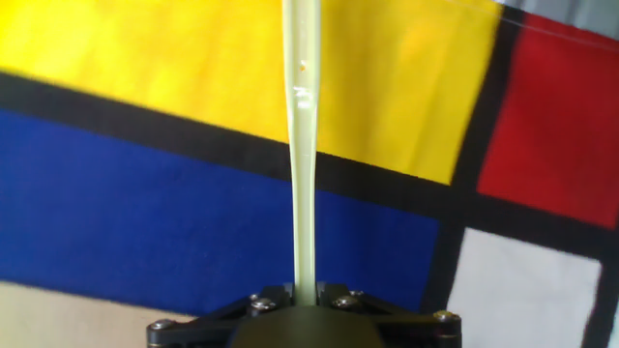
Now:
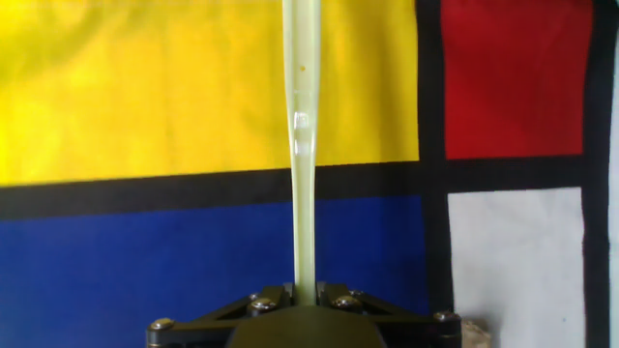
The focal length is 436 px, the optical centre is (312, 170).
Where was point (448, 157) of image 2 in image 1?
[479, 190]
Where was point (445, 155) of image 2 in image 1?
[476, 187]
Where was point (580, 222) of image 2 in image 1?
[591, 298]
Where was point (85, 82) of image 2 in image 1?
out of view
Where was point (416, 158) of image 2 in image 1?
[446, 181]
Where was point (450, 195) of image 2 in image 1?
[468, 230]
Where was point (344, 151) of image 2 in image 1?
[375, 150]
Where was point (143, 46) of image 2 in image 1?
out of view
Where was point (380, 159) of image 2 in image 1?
[408, 170]
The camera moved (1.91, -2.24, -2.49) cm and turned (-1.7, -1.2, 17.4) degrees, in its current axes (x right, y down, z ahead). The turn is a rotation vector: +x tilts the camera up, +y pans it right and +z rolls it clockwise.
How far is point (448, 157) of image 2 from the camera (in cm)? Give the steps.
In image 1: (479, 190)
Lens distortion: small
With the camera's turn undone = (479, 190) rotated by (1.7, 1.2, -17.4) degrees = (486, 125)
Disparity in x = 486 − 448 = 38 px
Pixels from centre = 486 − 312 = 174 px
Depth = (focal length × move right − pixels from centre × move ahead) ÷ disparity = (436 × 1.91 − 174 × (-2.49)) ÷ 38 = (832.76 − (-433.26)) ÷ 38 = 1266.02 ÷ 38 = 33.3 cm
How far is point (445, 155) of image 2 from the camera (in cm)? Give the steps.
In image 1: (476, 187)
Lens distortion: small
With the camera's turn undone = (476, 187) rotated by (1.7, 1.2, -17.4) degrees = (482, 123)
Disparity in x = 482 − 445 = 37 px
Pixels from centre = 482 − 312 = 170 px
Depth = (focal length × move right − pixels from centre × move ahead) ÷ disparity = (436 × 1.91 − 170 × (-2.49)) ÷ 37 = (832.76 − (-423.3)) ÷ 37 = 1256.06 ÷ 37 = 33.9 cm
